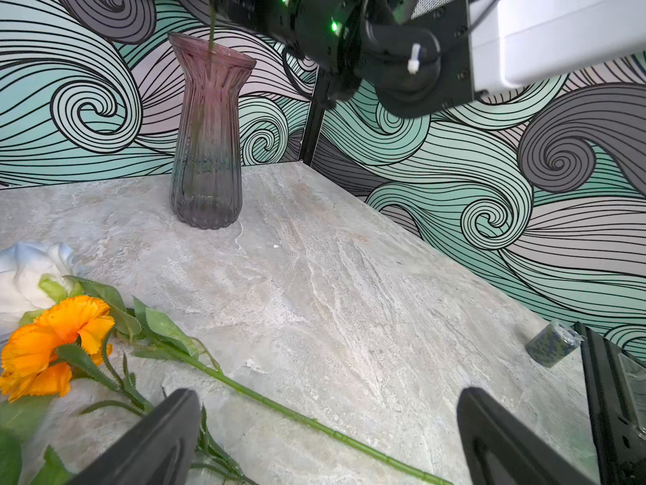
### In the left-right direction, how far is the white rose from the fingers? Round it. Tell me briefly.
Estimate: 25 centimeters left.

### How far in the gripper's pointing direction does the white rose lie beyond the fingertips? Round it. Tell me briefly.
Close to 11 centimeters.

